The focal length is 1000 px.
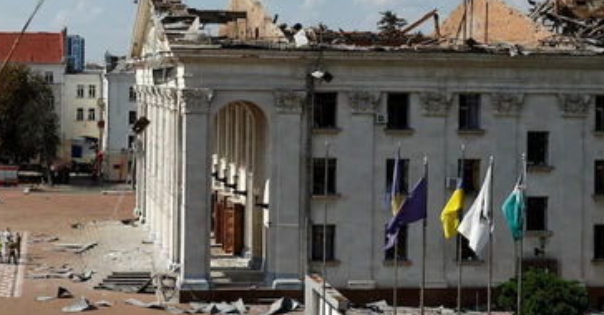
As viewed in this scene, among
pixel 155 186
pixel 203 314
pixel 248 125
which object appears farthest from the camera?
pixel 155 186

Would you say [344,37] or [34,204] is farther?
[34,204]

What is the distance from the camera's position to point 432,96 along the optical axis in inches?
1646

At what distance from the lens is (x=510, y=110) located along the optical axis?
42618mm

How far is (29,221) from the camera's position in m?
64.5

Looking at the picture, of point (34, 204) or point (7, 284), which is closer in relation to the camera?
point (7, 284)

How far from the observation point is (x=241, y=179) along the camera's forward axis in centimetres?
4859

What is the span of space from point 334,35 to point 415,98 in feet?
14.8

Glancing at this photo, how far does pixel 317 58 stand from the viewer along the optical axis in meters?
40.3

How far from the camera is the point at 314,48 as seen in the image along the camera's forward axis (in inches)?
1578

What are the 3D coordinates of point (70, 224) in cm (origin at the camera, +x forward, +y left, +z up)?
(6323, 1474, -433)

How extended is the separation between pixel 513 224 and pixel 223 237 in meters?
26.3

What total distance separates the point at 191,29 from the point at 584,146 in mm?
17055

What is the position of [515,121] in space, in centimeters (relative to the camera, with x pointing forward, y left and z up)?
(4281, -865, 152)

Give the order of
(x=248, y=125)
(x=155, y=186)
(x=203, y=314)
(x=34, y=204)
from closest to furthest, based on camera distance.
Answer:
(x=203, y=314) < (x=248, y=125) < (x=155, y=186) < (x=34, y=204)

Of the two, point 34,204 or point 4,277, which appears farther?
point 34,204

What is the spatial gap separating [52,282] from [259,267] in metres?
9.29

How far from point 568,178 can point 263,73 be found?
44.5ft

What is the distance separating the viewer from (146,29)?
2186 inches

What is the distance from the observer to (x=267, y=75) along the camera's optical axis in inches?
1575

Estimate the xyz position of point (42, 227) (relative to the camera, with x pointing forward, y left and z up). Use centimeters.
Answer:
(6153, 1614, -445)

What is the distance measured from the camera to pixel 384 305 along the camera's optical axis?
41.4m

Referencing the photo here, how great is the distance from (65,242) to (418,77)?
78.8 ft
